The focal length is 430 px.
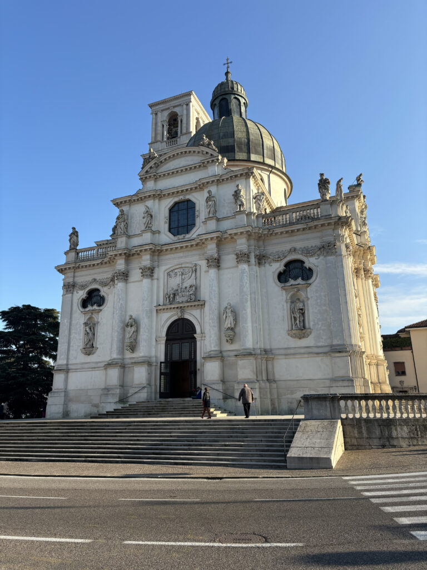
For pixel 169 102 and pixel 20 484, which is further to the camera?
pixel 169 102

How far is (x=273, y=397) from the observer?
24328mm

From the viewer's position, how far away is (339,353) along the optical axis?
2327 cm

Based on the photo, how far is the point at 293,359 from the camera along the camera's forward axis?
24.7m

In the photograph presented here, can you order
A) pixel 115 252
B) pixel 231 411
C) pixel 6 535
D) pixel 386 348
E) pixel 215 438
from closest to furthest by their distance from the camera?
pixel 6 535
pixel 215 438
pixel 231 411
pixel 115 252
pixel 386 348

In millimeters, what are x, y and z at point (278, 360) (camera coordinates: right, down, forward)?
(3825, 4443, 25000)

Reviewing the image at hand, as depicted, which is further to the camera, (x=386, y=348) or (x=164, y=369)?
(x=386, y=348)

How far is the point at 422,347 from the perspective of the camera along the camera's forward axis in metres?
45.3

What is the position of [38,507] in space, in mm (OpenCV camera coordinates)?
(-3322, 4216, 8086)

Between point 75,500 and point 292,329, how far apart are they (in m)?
18.0

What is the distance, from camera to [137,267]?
30.3 metres

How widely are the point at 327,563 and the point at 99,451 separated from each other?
14074 millimetres

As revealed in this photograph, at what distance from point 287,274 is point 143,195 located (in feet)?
40.5

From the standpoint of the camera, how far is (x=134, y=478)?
1228 cm

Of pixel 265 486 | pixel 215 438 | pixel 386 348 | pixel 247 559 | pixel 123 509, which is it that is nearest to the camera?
pixel 247 559

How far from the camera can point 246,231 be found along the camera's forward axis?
88.0ft

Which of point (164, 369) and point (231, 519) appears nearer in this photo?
point (231, 519)

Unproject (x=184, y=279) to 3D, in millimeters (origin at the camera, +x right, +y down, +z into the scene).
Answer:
(-1975, -357, 28891)

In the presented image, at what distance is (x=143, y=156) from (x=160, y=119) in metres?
9.89

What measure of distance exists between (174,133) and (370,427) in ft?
133

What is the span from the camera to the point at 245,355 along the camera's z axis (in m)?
24.6

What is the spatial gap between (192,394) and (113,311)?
27.5 ft

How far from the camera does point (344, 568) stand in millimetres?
4465
